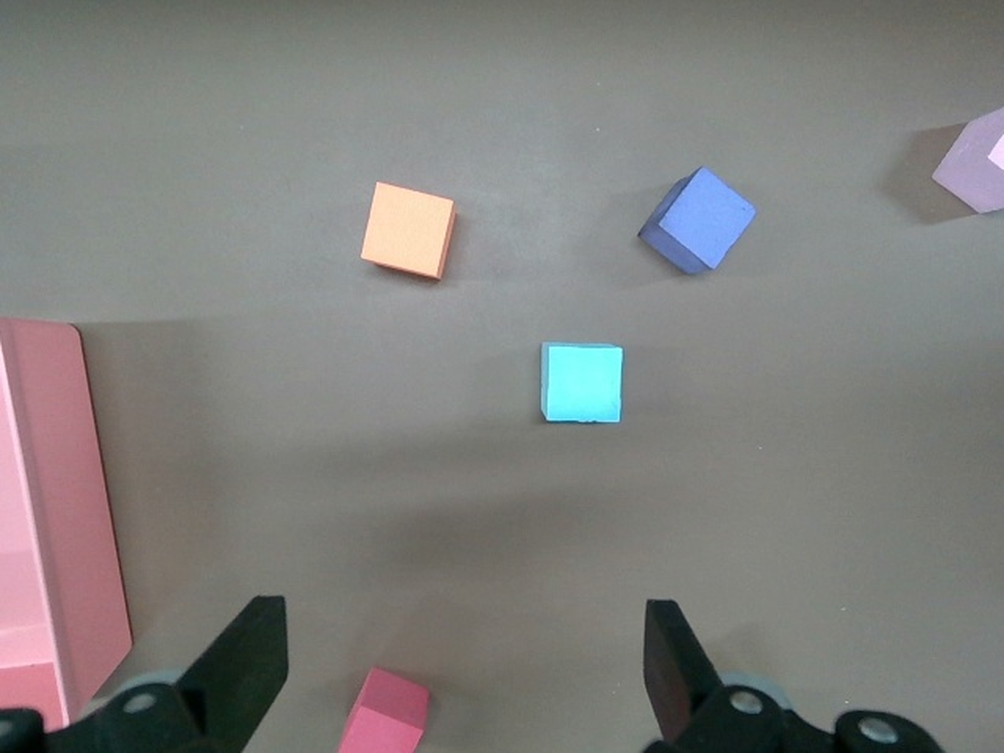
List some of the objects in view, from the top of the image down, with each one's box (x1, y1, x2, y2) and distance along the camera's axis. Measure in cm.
- blue cube: [638, 166, 756, 275], 47.9 cm
- orange cube: [361, 182, 455, 279], 46.6 cm
- light pink box: [0, 318, 132, 729], 46.0 cm
- blue cube: [541, 342, 623, 424], 48.7 cm
- light pink box: [337, 668, 430, 753], 51.8 cm

